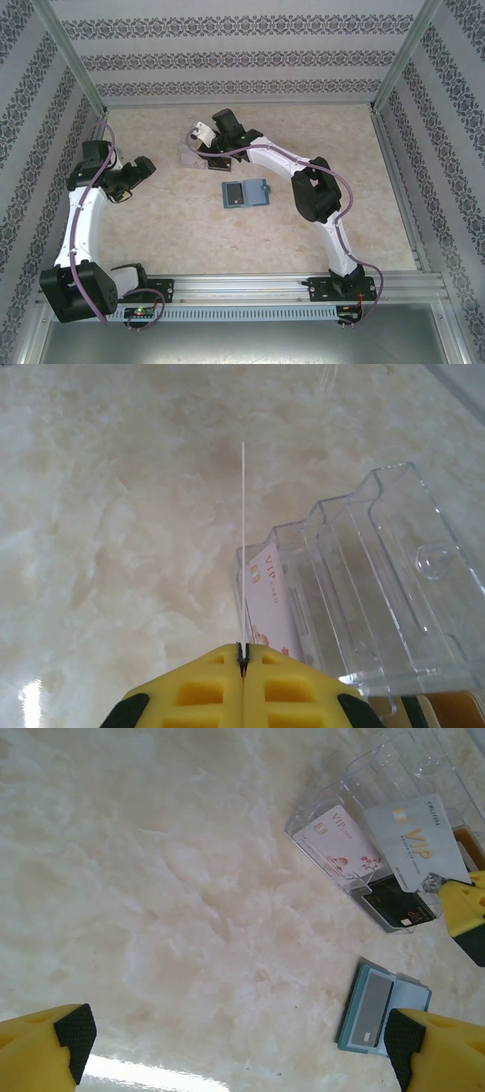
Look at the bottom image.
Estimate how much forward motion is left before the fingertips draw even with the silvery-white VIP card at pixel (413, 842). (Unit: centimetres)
Roughly 16.4 cm.
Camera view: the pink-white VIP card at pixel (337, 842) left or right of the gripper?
Right, as far as I can tell.
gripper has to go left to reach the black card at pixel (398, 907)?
No
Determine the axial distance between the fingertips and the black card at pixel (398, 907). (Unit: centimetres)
23.5 cm along the approach axis.
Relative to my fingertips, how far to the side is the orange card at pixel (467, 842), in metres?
Should be 0.209 m to the right.
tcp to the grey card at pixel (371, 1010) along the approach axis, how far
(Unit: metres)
Looks like 0.202 m.
